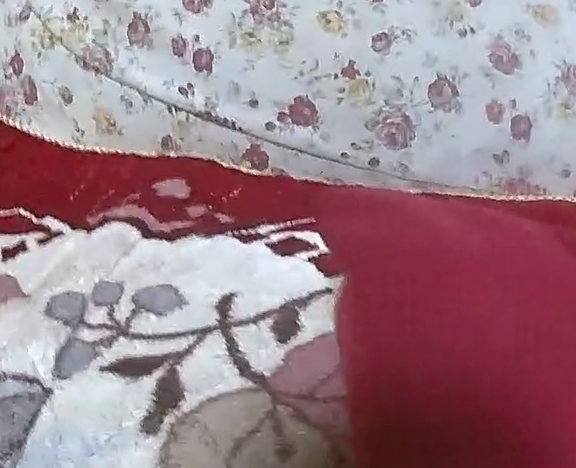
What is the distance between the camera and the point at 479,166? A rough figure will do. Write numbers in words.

forty-two centimetres

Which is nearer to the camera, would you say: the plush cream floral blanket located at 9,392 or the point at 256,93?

the plush cream floral blanket located at 9,392

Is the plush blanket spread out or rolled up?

The plush blanket is spread out.

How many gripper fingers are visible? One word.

Zero

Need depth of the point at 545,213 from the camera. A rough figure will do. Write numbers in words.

thirty-nine centimetres

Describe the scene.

Several fabrics fill the view. A pale cloth printed with small roses is at the top, above a red and cream plush blanket with leaf and flower shapes. A plain dark red fabric covers the lower right.

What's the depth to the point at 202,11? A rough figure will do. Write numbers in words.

forty-four centimetres

